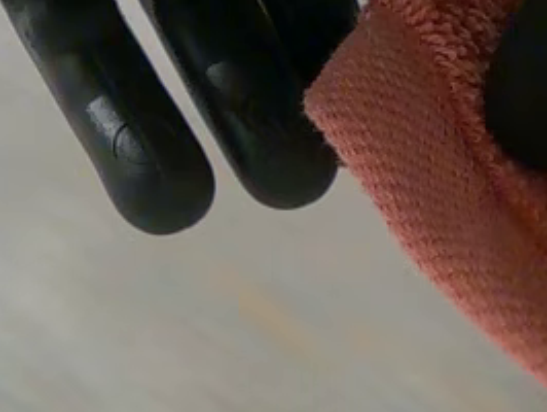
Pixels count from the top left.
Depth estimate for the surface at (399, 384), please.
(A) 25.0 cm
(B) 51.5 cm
B

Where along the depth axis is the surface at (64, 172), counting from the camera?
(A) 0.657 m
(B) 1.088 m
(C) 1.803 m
A

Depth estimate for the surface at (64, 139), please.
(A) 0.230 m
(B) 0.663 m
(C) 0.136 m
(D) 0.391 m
B

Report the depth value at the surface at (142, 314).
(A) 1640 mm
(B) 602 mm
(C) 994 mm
B

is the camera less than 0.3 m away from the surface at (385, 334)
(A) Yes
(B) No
B

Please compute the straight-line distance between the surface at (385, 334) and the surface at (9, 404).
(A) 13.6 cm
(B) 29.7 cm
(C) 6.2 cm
B

